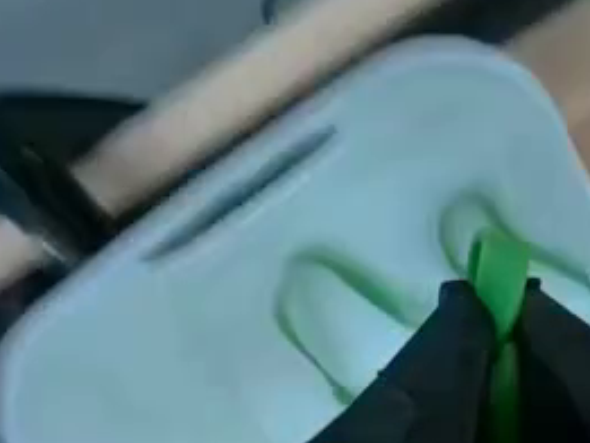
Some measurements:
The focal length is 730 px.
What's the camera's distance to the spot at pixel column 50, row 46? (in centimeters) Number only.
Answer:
120.0
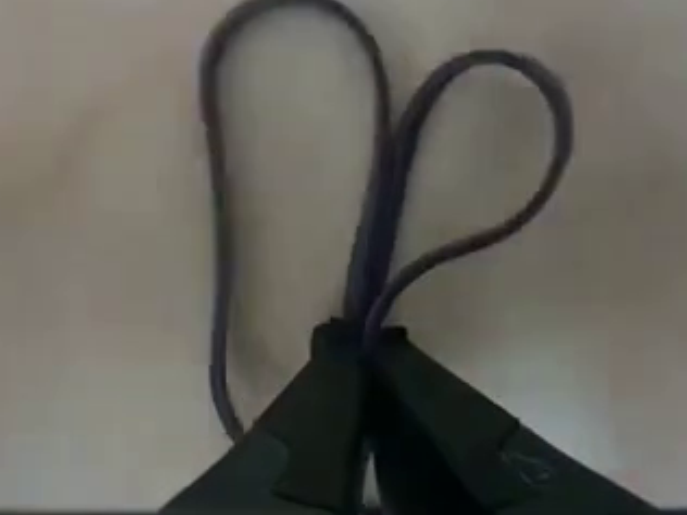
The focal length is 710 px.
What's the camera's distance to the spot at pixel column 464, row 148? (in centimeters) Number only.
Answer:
10.0
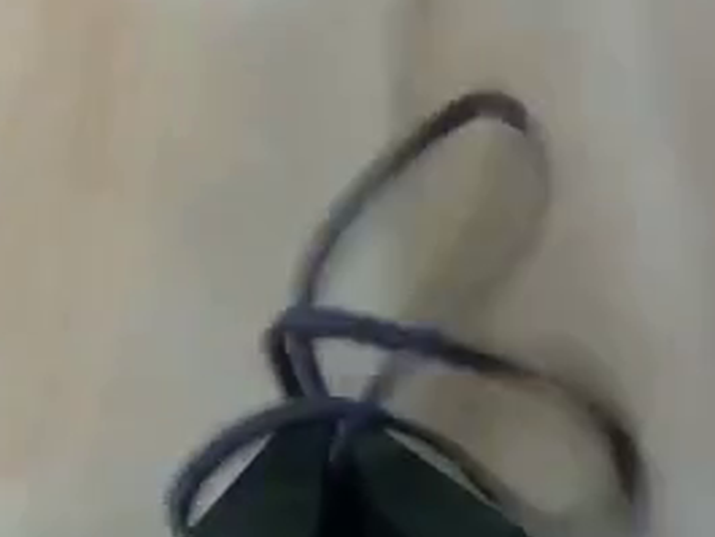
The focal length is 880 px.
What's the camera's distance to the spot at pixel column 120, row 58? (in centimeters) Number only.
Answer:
14.1
